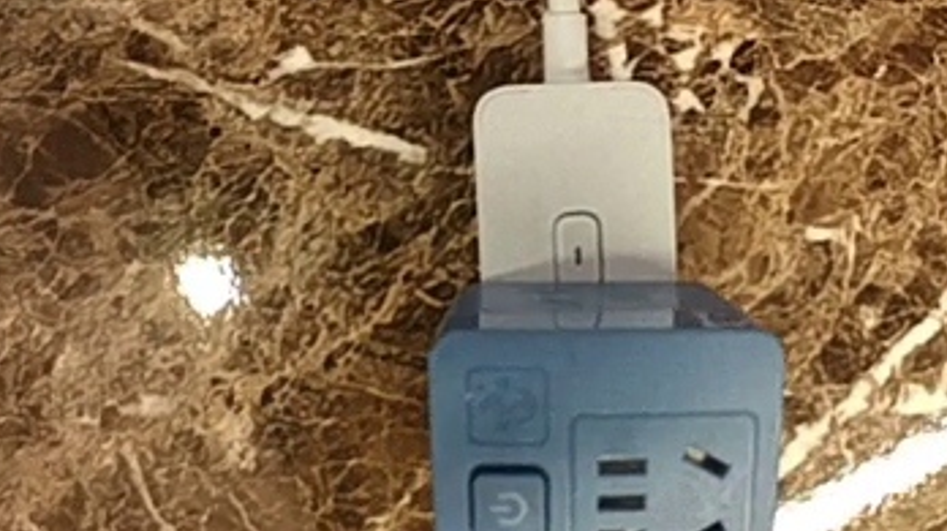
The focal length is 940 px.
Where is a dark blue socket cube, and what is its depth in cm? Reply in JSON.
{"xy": [605, 412], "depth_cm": 15.2}
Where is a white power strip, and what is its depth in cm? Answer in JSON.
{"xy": [575, 156], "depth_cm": 20.4}
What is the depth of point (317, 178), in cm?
23.0
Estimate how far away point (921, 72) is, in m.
0.229
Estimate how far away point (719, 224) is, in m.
0.234
